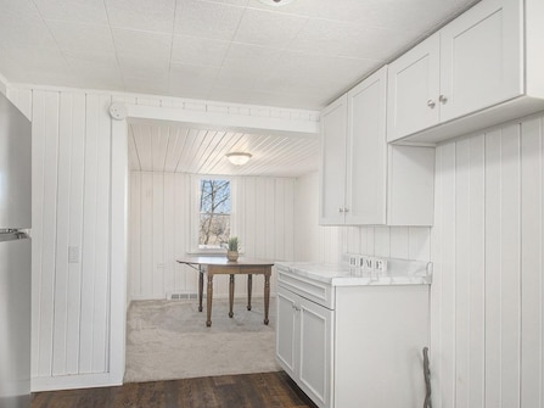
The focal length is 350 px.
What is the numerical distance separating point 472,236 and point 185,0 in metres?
1.94

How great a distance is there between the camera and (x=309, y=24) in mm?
1890

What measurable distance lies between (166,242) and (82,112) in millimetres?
3756

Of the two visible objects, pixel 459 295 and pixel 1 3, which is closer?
pixel 1 3

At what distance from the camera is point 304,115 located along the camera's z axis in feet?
10.7

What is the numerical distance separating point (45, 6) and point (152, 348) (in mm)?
3053

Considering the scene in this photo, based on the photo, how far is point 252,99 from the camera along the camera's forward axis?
9.68ft

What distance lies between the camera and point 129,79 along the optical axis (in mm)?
2498

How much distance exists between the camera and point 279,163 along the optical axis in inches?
216

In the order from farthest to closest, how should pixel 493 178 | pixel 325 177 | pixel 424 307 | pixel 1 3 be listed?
pixel 325 177 → pixel 424 307 → pixel 493 178 → pixel 1 3

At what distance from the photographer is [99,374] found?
2.59 meters

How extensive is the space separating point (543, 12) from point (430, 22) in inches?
19.0

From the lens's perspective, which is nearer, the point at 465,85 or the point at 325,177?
the point at 465,85

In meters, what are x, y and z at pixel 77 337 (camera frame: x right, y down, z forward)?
(-1.50, 1.03, 2.55)

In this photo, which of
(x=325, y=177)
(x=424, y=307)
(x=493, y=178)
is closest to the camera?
(x=493, y=178)

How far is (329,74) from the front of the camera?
2512mm

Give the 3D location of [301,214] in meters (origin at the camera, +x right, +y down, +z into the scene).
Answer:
(0.52, 0.21, 6.76)

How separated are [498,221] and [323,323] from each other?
1.11 meters

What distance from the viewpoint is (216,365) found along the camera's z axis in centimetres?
313

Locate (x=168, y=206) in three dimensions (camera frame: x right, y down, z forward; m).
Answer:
(-1.86, 0.05, 6.16)

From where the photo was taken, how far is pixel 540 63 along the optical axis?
1.56 metres

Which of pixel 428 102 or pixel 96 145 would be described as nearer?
pixel 428 102

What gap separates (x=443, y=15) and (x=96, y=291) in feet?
9.30
